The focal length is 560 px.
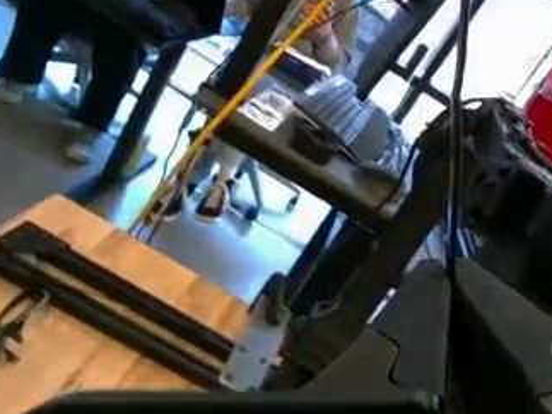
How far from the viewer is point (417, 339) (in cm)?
6.8

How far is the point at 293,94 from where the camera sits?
119.3cm

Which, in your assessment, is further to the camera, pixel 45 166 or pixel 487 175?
pixel 45 166

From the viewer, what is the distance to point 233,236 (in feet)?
8.268

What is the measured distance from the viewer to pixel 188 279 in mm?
844

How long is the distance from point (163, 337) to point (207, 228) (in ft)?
5.839

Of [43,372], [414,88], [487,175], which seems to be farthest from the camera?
[414,88]

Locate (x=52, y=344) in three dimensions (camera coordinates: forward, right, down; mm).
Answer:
(651, -235, 147)

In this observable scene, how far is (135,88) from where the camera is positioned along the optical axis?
8.862ft

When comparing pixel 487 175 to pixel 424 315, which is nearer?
pixel 424 315

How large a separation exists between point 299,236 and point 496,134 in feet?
8.014

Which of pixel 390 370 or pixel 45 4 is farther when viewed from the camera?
pixel 45 4

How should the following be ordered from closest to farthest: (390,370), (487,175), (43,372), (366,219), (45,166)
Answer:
(390,370) < (487,175) < (43,372) < (366,219) < (45,166)

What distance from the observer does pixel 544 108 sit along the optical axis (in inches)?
108.79

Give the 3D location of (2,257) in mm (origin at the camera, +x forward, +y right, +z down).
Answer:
(691, -303, 56)

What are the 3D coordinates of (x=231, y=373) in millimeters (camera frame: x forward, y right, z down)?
(698, -50, 202)

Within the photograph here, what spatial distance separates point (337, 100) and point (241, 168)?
1554 mm

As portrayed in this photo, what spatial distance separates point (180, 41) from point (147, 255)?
4.442 feet

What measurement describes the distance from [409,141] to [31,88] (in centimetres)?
204.3

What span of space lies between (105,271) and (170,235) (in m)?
1.592

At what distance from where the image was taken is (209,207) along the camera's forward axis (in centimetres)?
254.1

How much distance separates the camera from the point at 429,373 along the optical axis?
60 mm

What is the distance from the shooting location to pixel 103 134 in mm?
2683
